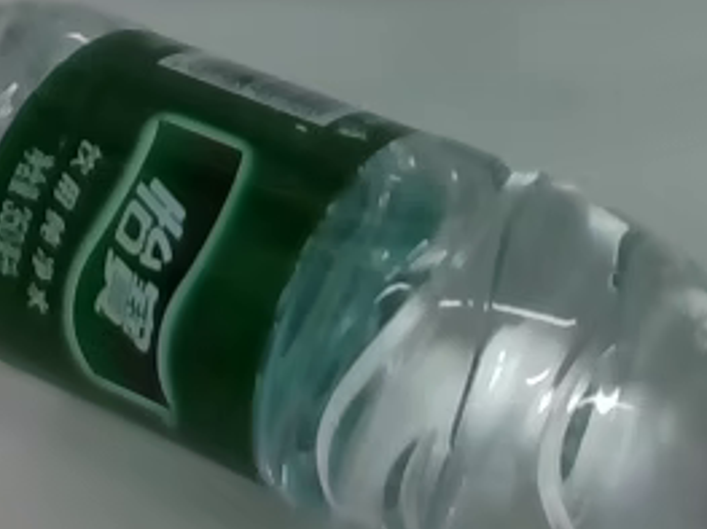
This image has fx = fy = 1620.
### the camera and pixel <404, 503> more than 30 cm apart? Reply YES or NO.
NO.

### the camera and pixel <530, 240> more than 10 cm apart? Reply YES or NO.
YES.

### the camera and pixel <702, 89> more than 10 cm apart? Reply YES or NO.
YES.

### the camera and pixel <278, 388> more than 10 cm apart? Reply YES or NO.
YES.

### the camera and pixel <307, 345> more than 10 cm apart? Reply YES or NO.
YES.

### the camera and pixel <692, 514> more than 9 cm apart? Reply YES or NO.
YES.

